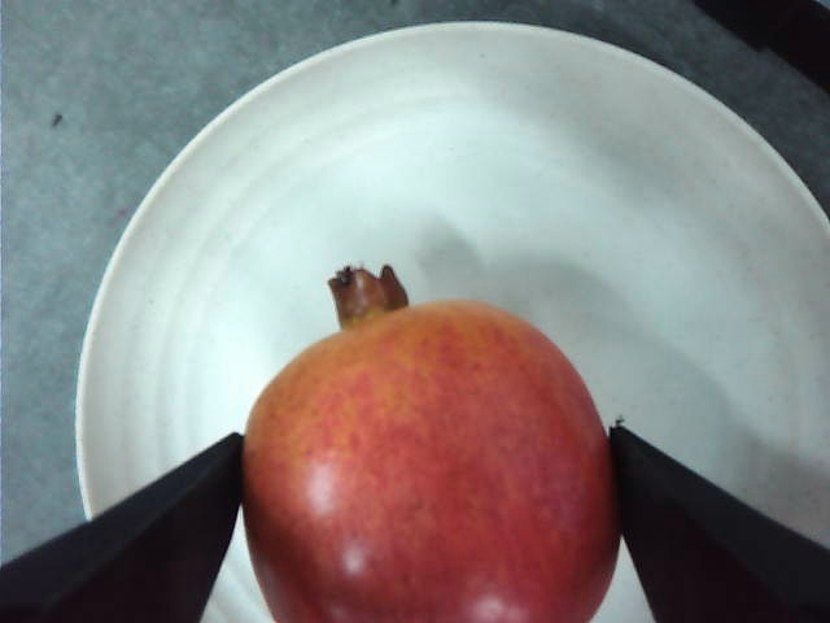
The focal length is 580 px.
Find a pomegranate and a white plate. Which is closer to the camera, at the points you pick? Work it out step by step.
Pomegranate: at (428, 473), depth ≈ 9.3 cm
White plate: at (534, 171), depth ≈ 16.8 cm
Depths: 9.3 < 16.8
Answer: pomegranate
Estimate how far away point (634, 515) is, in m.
0.110
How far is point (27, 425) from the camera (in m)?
0.197
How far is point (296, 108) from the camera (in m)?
0.160
